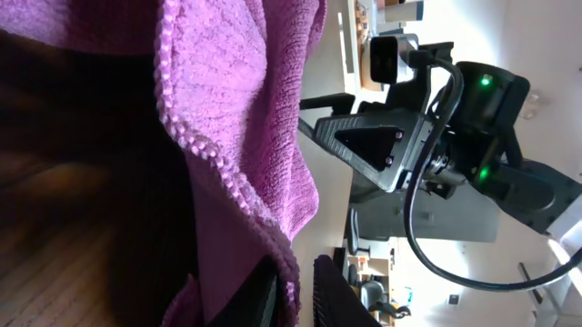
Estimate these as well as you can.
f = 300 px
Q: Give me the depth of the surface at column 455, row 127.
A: 28.8 cm.
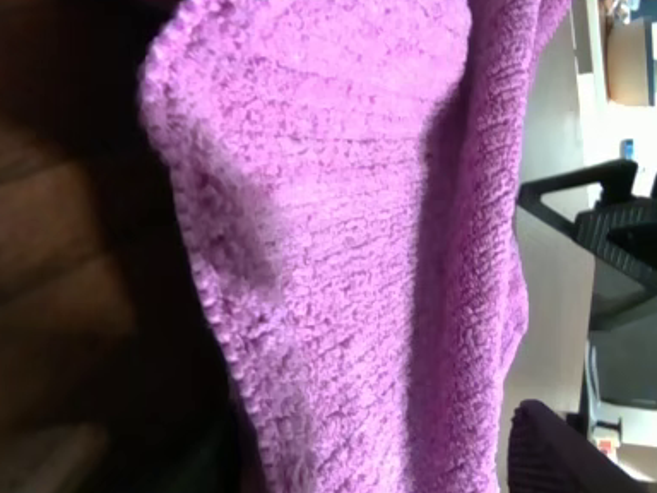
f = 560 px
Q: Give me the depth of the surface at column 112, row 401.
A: 9.1 cm.
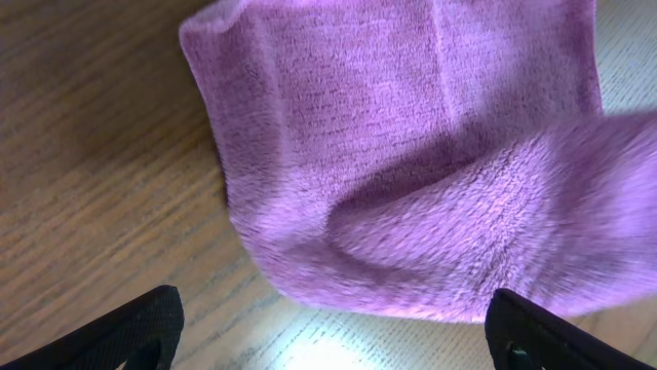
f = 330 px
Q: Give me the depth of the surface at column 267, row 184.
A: 18.2 cm.
